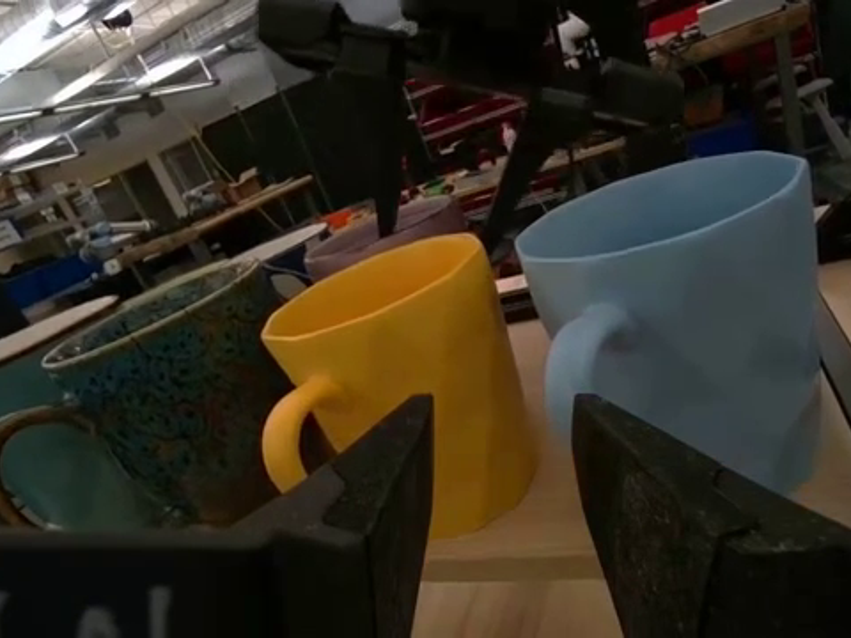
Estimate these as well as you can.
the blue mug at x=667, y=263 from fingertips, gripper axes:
right: 2 inches; up: 1 inch; forward: 2 inches
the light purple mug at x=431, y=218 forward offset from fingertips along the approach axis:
8 inches
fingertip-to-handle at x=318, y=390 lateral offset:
left: 2 inches
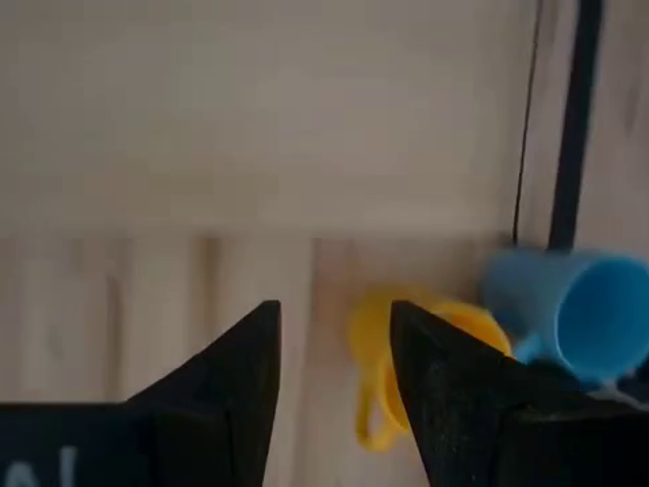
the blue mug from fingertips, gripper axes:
right: 8 inches; down: 5 inches; forward: 8 inches
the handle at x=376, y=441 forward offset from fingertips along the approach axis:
5 inches
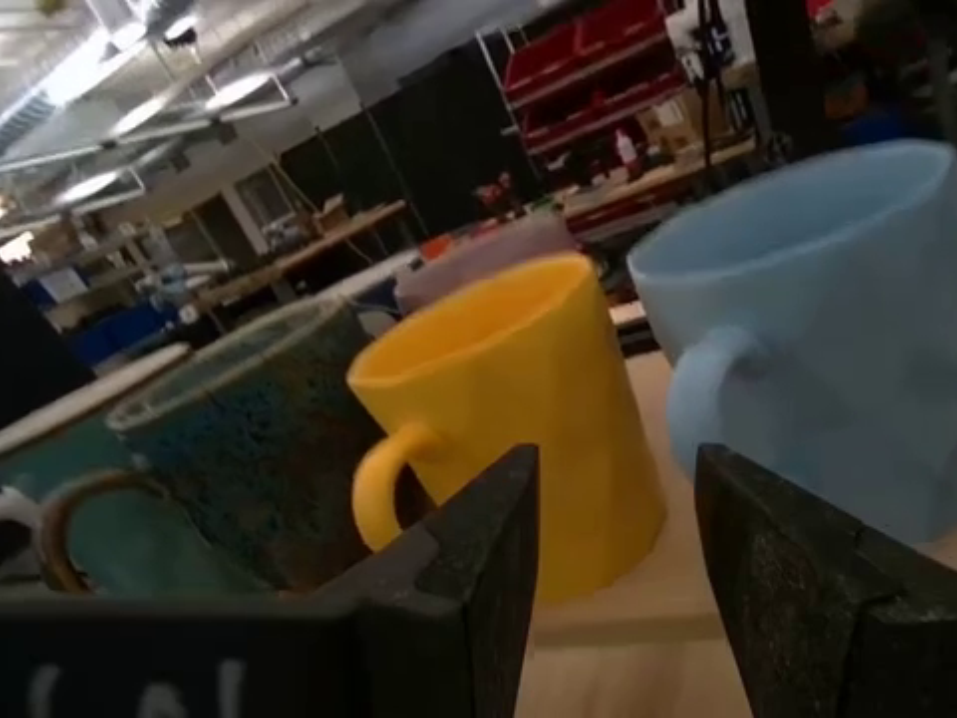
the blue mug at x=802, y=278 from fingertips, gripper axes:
right: 2 inches; up: 1 inch; forward: 2 inches
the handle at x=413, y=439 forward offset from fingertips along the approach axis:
3 inches
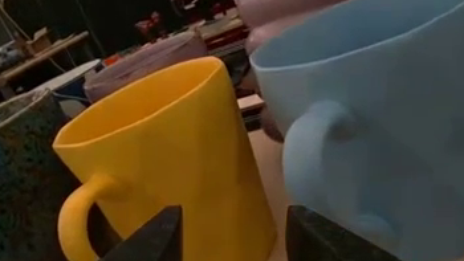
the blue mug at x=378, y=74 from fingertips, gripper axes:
right: 2 inches; up: 1 inch; forward: 2 inches
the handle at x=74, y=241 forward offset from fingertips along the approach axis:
2 inches
